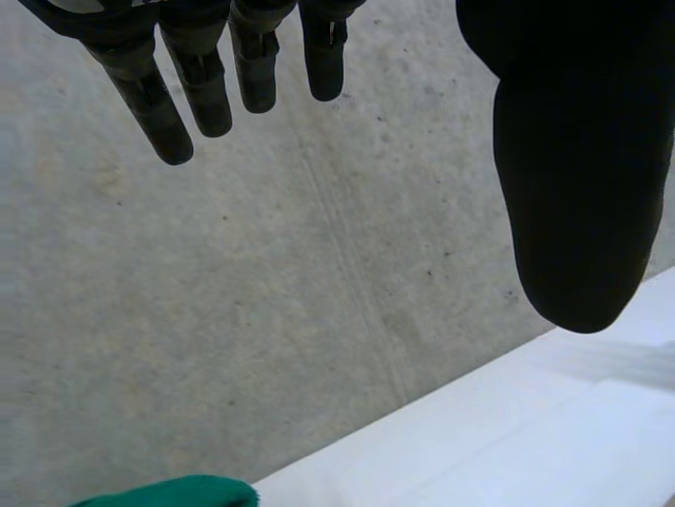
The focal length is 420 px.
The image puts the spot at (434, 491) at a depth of thirty-six centimetres.
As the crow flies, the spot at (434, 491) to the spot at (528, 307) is thirty-six centimetres.
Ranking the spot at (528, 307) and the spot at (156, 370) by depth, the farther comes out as the spot at (528, 307).
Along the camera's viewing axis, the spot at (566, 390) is forty-three centimetres out.
